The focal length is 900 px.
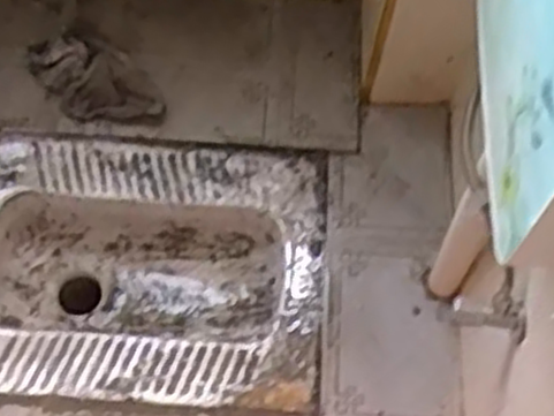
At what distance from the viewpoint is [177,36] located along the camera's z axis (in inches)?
60.29

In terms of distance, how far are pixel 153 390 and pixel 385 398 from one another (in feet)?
1.073

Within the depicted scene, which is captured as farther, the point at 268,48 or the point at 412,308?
the point at 268,48

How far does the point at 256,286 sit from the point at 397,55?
0.424 meters

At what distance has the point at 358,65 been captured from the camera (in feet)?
4.851

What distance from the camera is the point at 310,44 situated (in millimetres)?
1557

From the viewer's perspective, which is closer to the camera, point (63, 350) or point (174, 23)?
point (63, 350)

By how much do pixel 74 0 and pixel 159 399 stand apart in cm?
71.0

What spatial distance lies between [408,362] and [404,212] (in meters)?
0.235

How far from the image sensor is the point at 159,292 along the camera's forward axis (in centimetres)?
146.3

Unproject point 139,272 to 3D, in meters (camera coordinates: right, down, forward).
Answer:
(-0.227, 0.106, 1.478)

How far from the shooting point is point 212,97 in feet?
4.877

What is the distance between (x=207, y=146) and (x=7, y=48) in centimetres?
39.0

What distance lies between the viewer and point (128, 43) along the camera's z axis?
1514 mm

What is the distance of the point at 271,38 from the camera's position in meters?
1.548

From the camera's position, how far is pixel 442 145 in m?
1.446

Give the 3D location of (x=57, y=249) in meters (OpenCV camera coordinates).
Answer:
(-0.366, 0.069, 1.485)

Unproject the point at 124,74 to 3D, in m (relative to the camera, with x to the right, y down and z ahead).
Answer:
(-0.246, -0.216, 1.448)

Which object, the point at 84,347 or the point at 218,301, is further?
the point at 218,301

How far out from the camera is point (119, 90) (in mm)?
1442

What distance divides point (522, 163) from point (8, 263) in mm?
956
